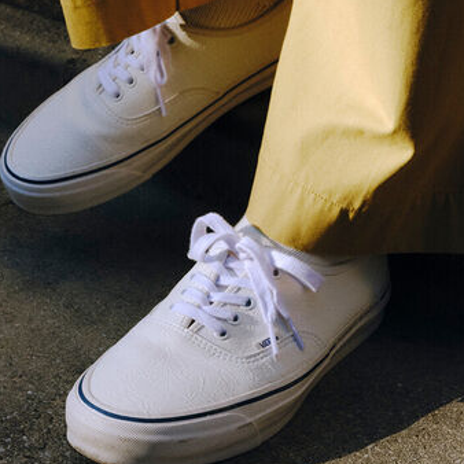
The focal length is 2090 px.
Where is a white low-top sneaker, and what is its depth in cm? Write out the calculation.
Location: (223, 352)
Edge pixels: (80, 450), (385, 258)
Span in pixels = sqrt((385 - 80)^2 + (450 - 258)^2) = 360 px
Actual span ≈ 24.3 cm
Distance from the camera = focal length * actual span / span in pixels = 2090 * 24.3 / 360 = 141.1 cm
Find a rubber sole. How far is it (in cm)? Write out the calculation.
Location: (207, 426)
Edge pixels: (84, 456), (386, 308)
Span in pixels = sqrt((386 - 84)^2 + (456 - 308)^2) = 336 px
Actual span ≈ 22.2 cm
Distance from the camera = focal length * actual span / span in pixels = 2090 * 22.2 / 336 = 138.1 cm
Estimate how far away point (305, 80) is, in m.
1.378
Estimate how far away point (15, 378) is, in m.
1.474
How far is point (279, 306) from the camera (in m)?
1.411
